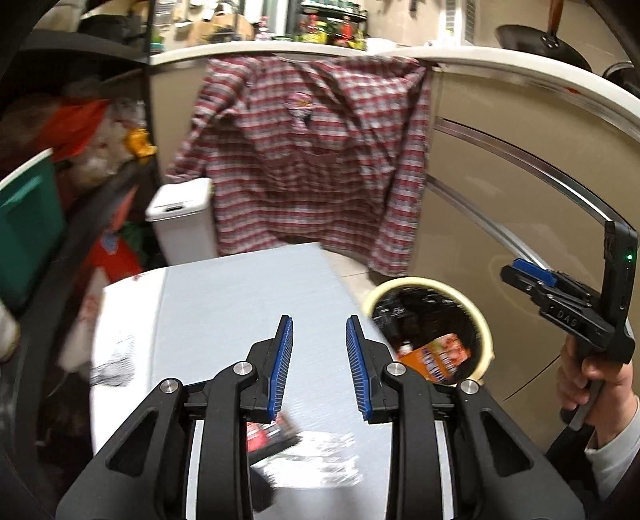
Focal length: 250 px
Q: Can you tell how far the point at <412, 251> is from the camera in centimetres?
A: About 75.8 cm
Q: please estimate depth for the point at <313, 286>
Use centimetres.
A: About 44.9 cm
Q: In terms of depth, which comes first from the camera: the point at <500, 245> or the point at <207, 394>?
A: The point at <207, 394>
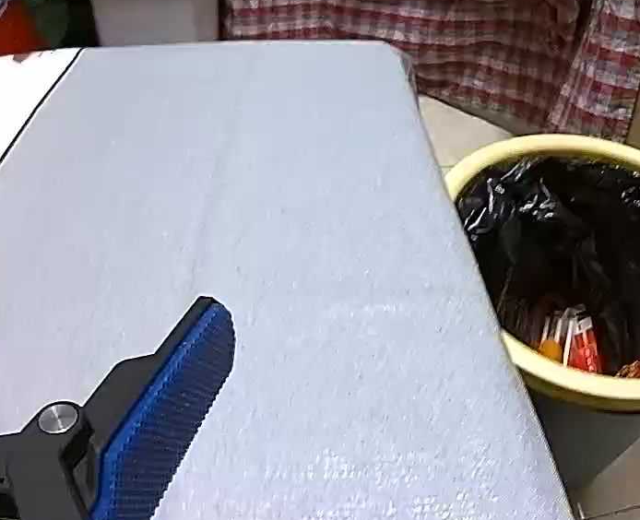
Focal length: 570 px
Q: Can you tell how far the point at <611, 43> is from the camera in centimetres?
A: About 63.4 cm
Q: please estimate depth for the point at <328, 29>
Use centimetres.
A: About 101.1 cm
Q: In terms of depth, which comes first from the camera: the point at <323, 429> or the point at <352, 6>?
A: The point at <323, 429>
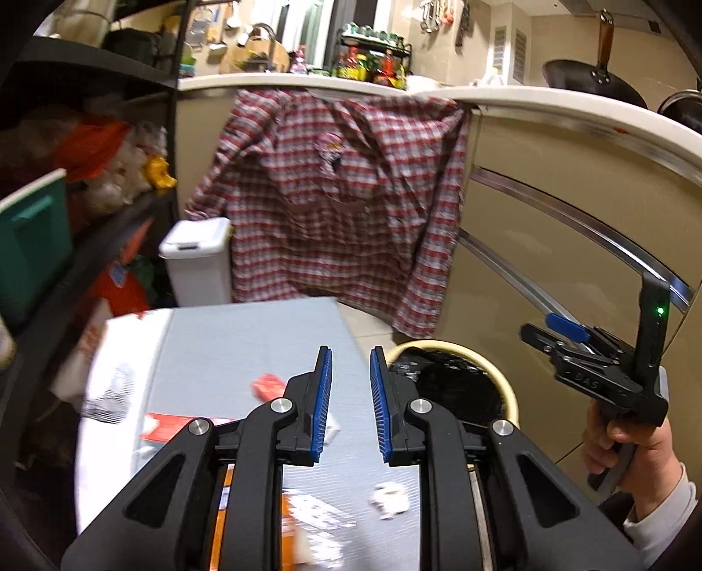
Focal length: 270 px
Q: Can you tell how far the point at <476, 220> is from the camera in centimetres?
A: About 60.3 cm
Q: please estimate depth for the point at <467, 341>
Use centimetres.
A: About 65.6 cm
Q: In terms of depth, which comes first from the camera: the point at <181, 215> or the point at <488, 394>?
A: The point at <488, 394>
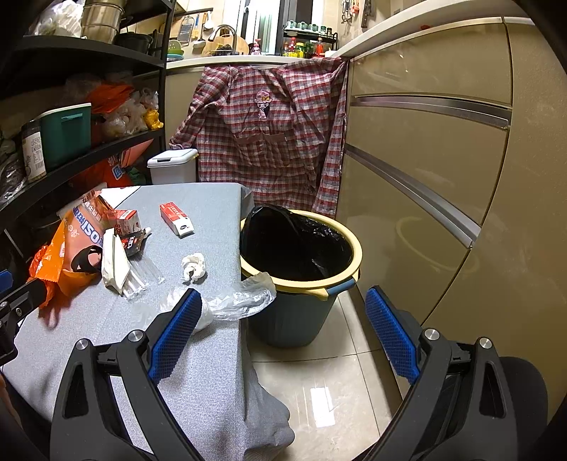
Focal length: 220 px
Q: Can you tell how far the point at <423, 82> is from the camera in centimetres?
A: About 27.0 cm
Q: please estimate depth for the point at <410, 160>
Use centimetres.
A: About 35.8 cm
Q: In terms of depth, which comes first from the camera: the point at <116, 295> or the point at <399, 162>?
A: The point at <116, 295>
